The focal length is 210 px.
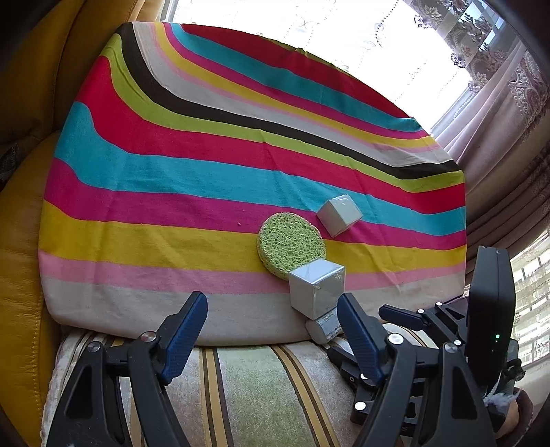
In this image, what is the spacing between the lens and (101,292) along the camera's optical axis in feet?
0.455

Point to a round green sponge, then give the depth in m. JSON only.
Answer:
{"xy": [290, 244], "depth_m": 0.221}

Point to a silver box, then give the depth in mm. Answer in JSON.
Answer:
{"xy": [339, 215], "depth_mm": 247}

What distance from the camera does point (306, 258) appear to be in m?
0.219

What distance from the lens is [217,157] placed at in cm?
26.7

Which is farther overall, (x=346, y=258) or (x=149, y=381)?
(x=346, y=258)

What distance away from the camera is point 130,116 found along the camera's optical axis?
0.686 feet

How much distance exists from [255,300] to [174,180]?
0.163 meters

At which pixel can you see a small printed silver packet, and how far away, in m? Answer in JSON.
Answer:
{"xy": [325, 329], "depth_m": 0.175}

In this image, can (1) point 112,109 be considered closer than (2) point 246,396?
No

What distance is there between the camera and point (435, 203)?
1.481ft

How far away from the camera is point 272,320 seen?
0.190 meters

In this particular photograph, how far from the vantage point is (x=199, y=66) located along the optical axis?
12.74 inches

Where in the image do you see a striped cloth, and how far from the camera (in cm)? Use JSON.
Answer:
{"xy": [171, 171], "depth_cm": 22.8}

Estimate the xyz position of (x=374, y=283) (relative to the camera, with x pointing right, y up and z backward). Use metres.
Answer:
(0.141, -0.062, -0.261)

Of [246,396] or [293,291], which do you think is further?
[293,291]

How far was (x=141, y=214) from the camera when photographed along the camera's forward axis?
190 mm

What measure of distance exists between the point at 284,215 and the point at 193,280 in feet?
0.395

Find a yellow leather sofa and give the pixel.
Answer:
(20, 274)

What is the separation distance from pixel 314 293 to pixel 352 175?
292 millimetres

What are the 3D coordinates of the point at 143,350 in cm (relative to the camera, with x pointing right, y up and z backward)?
(-5.0, -4.4, -6.3)

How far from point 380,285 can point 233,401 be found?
237mm
